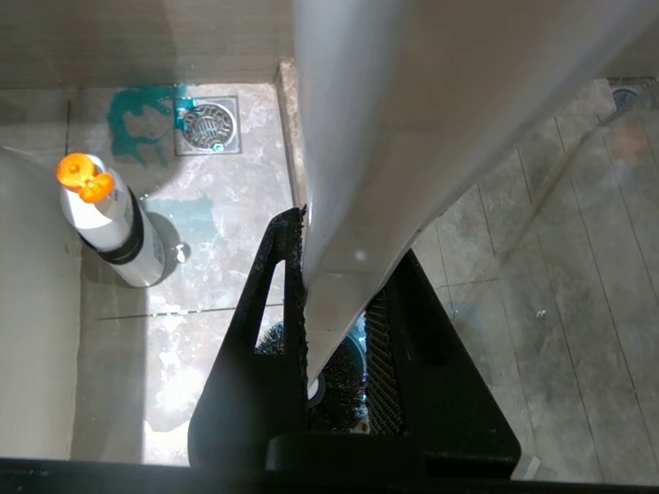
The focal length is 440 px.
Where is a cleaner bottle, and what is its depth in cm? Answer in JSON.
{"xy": [108, 218], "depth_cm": 39.8}
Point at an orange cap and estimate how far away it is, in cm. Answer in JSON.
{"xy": [80, 177], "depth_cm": 36.7}
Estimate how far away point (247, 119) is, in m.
0.706
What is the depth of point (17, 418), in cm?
40.0
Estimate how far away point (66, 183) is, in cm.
36.6
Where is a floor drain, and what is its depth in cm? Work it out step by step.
Location: (208, 136)
Opposite edges: (180, 126), (238, 124)
Apparent span = √((238 - 180)² + (126 - 124)²) = 58 px
Real span ≈ 9.0 cm
Distance = focal length · real span / apparent span = 440 · 9.0 / 58 = 68.3 cm
